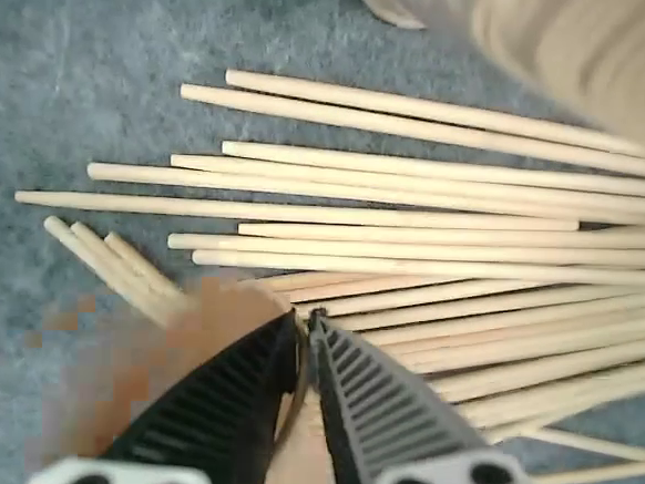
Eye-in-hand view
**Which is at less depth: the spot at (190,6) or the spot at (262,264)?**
The spot at (190,6) sits closer.

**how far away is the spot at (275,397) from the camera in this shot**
That's 10.9 cm.

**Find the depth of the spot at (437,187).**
It's roughly 16.9 cm from the lens.

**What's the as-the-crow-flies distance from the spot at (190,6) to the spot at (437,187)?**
Straight line: 9.5 cm.

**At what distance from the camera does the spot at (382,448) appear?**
Estimated at 8.4 cm.

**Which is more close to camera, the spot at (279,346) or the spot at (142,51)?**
I'd say the spot at (279,346).

